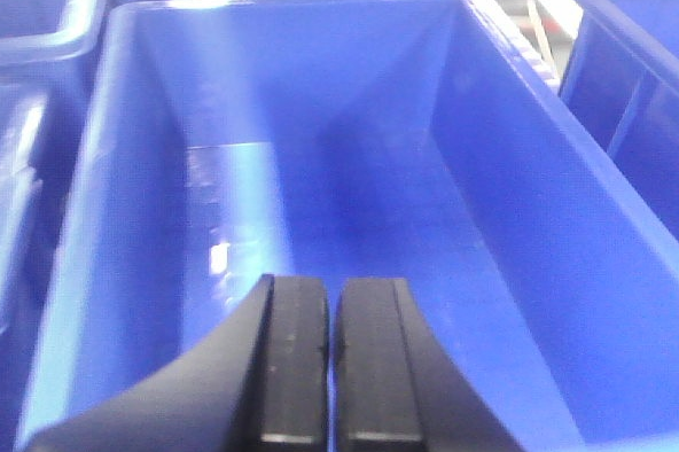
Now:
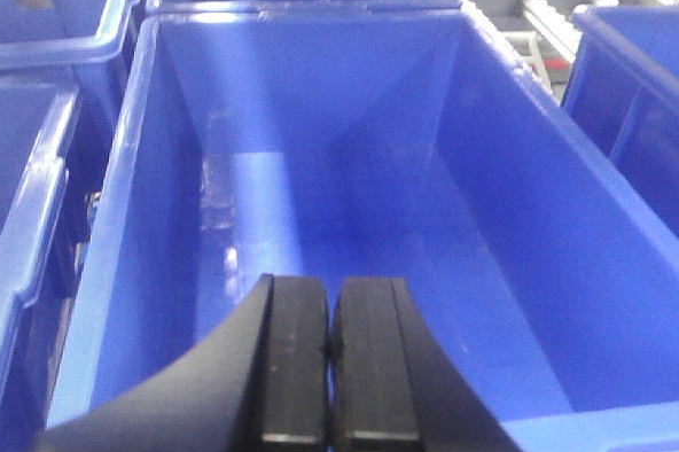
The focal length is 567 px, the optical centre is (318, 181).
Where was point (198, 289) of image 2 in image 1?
[185, 293]
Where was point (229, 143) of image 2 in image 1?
[215, 135]
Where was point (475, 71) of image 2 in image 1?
[470, 56]
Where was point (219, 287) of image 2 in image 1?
[207, 289]
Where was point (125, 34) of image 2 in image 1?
[97, 26]
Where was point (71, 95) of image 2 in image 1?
[39, 96]
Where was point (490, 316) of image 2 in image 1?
[487, 314]
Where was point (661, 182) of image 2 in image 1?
[664, 172]
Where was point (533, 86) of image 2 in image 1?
[531, 76]
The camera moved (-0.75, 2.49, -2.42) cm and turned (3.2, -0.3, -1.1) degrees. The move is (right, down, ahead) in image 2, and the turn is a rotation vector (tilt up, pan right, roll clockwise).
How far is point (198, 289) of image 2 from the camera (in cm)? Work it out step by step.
Same point in image 1: (185, 293)
Lens distortion: small
Without the rotation = (185, 293) rotated by (-3.2, 0.3, 1.1) degrees = (184, 324)
Disparity in y = 324 - 289 = 35 px
Pixels from centre = 324 - 181 = 143 px
Depth = (focal length * move down - pixels from centre * move ahead) / disparity = (567 * 2.49 - 143 * (-2.42)) / 35 = (1411.83 - (-346.06)) / 35 = 1757.89 / 35 = 50.2 cm
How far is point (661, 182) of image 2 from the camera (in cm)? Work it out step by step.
Same point in image 1: (664, 172)
Lens distortion: small
Without the rotation = (664, 172) rotated by (-3.2, 0.3, 1.1) degrees = (668, 210)
Disparity in y = 210 - 182 = 28 px
Pixels from centre = 210 - 181 = 29 px
Depth = (focal length * move down - pixels from centre * move ahead) / disparity = (567 * 2.49 - 29 * (-2.42)) / 28 = (1411.83 - (-70.18)) / 28 = 1482.01 / 28 = 52.9 cm
